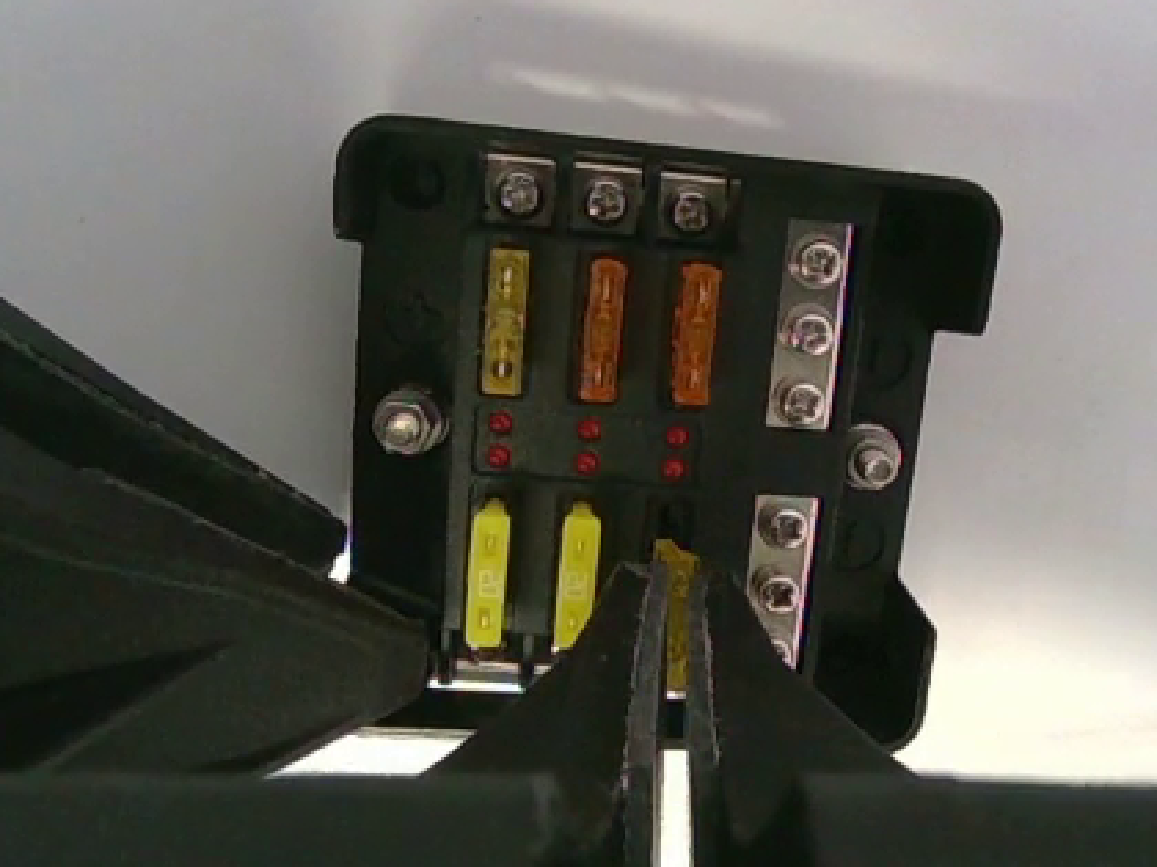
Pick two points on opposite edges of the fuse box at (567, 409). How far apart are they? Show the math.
Real size ≈ 7.9 cm
Opposite edges: (356, 378), (915, 462)
Size in pixels = √((915 − 356)² + (462 − 378)²) = 565 px
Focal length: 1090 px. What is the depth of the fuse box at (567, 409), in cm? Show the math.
Depth = focal length × real size / size in pixels = 1090 × 7.9 / 565 = 15.2 cm
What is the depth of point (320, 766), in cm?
18.6
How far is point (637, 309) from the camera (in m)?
0.143
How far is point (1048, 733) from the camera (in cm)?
20.0
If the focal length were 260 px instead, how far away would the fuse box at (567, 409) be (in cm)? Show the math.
Depth = focal length × real size / size in pixels = 260 × 7.9 / 565 = 3.6 cm
